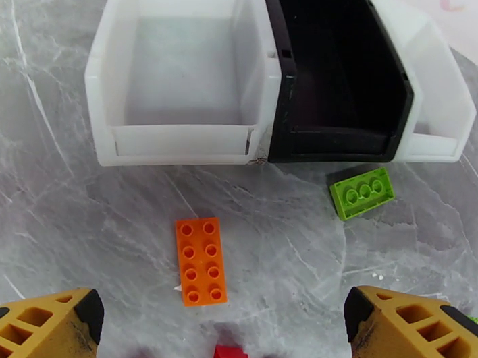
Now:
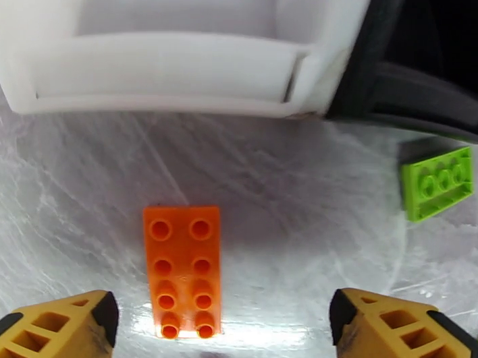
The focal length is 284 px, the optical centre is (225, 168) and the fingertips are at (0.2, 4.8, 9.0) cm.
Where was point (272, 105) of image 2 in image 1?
[239, 157]
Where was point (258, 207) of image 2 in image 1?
[240, 219]
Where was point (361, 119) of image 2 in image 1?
[289, 159]
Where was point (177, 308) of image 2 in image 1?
[198, 279]
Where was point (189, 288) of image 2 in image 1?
[205, 266]
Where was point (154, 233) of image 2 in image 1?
[183, 232]
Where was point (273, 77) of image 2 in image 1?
[238, 142]
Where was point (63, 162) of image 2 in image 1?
[121, 199]
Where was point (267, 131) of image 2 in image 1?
[241, 176]
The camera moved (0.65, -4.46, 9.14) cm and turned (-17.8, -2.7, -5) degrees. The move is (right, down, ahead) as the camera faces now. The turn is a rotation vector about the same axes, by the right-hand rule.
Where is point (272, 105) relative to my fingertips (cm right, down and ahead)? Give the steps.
Match in image 1: (239, 157)
Lens distortion: small
With the camera's turn undone = (239, 157) rotated by (17.8, 2.7, 5) degrees = (259, 66)
Parallax in y = 66 - 105 = -39 px
Pixels from centre = 66 - 168 = -102 px
Depth = (focal length * move down - pixels from centre * move ahead) / parallax = (284 * (-4.46) - (-102) * 9.14) / (-39) = (-1266.64 - (-932.28)) / (-39) = -334.36 / (-39) = 8.6 cm
Right of the camera = (x - centre x) * depth / focal length = (272 - 225) * 8.6 / 284 = 1.4 cm
Down from the camera = (y - centre y) * depth / focal length = (105 - 168) * 8.6 / 284 = -1.9 cm
From the fingertips = (right, down, depth) - fingertips = (1.4, -1.9, 8.6) - (0.2, 4.8, 9.0) = (1.2, -6.7, -0.4) cm
Between the fingers? no
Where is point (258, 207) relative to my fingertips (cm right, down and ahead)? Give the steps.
Match in image 1: (240, 219)
Lens distortion: small
With the camera's turn undone = (240, 219) rotated by (17.8, 2.7, 5) degrees = (253, 132)
Parallax in y = 132 - 207 = -75 px
Pixels from centre = 132 - 168 = -36 px
Depth = (focal length * move down - pixels from centre * move ahead) / parallax = (284 * (-4.46) - (-36) * 9.14) / (-75) = (-1266.64 - (-329.04)) / (-75) = -937.6 / (-75) = 12.5 cm
Right of the camera = (x - centre x) * depth / focal length = (258 - 225) * 12.5 / 284 = 1.5 cm
Down from the camera = (y - centre y) * depth / focal length = (207 - 168) * 12.5 / 284 = 1.7 cm
From the fingertips = (right, down, depth) - fingertips = (1.5, 1.7, 12.5) - (0.2, 4.8, 9.0) = (1.3, -3.1, 3.5) cm
Between the fingers? no
